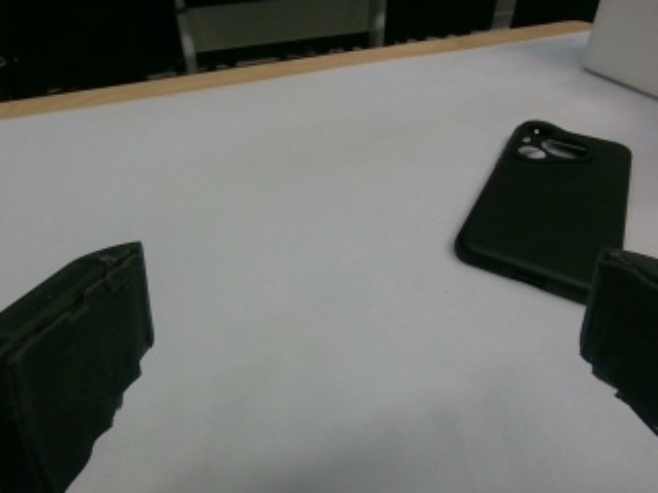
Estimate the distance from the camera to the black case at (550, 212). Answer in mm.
Approximately 246mm
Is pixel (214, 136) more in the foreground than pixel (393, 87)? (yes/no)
Yes
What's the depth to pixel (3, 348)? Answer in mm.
Approximately 56mm
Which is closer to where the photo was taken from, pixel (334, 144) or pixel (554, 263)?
Pixel (554, 263)
